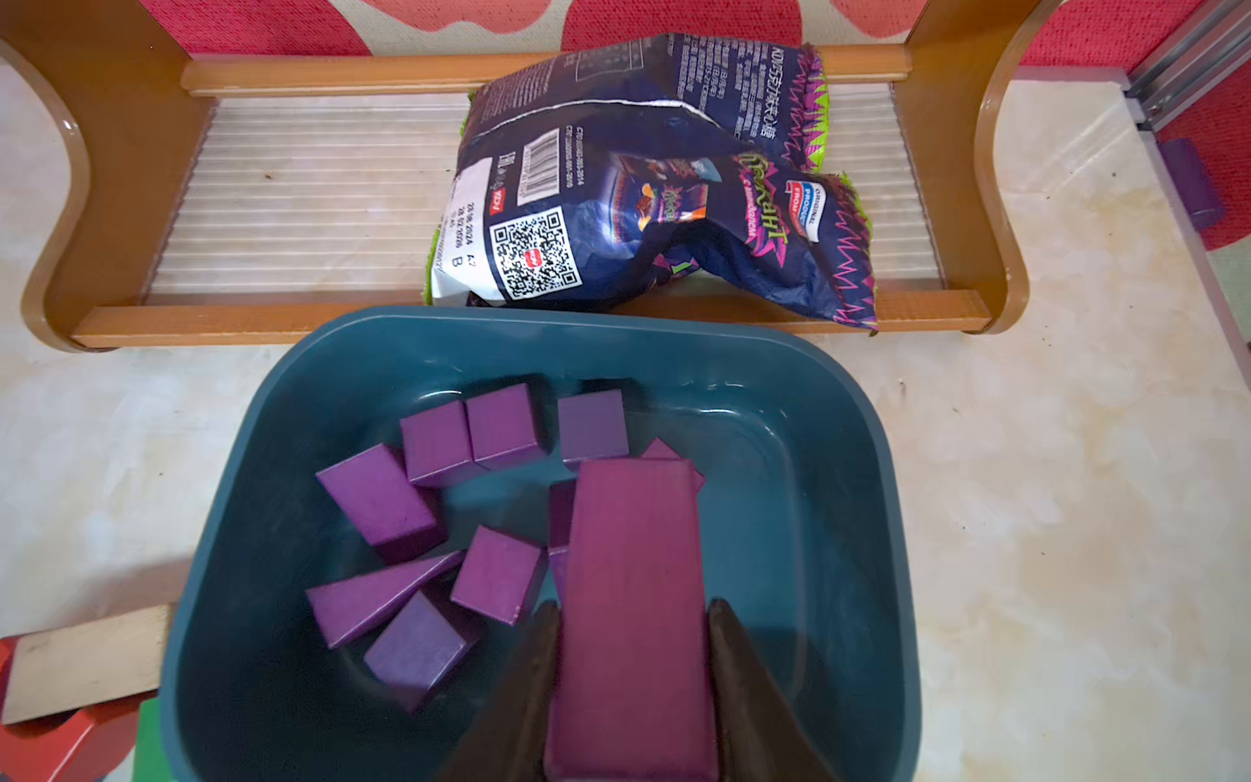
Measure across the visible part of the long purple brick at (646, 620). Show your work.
Real span ~ 2.7 cm
Endpoints: (562, 620), (705, 620)
Span in pixels = 705 - 562 = 143 px
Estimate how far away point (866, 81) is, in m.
0.295
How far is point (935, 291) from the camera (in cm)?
23.3
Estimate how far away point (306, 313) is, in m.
0.230
